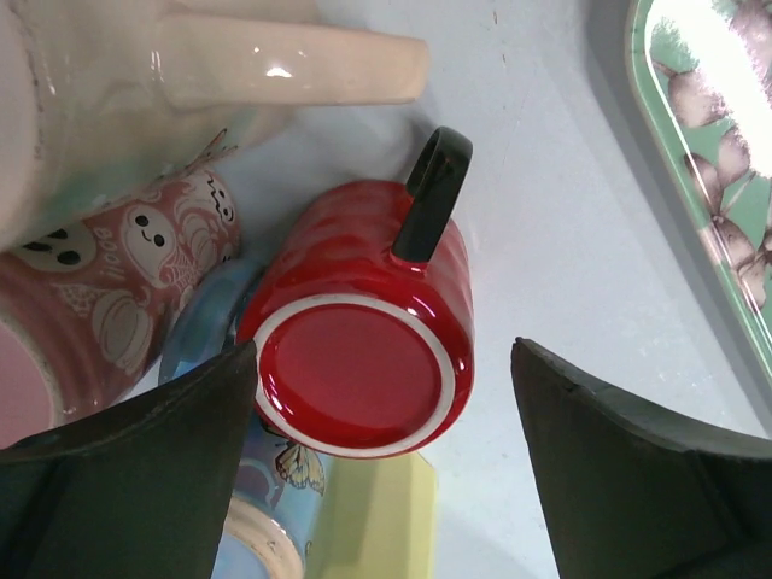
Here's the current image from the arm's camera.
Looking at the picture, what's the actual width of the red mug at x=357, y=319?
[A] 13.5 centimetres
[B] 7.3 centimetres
B
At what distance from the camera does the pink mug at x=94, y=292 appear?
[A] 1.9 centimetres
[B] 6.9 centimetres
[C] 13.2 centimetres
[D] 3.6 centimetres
C
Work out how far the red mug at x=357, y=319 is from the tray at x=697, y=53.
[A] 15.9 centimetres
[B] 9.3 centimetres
A
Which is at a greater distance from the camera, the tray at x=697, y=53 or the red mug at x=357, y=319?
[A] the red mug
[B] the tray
B
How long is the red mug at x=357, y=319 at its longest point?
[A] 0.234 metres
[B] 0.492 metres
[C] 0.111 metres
C
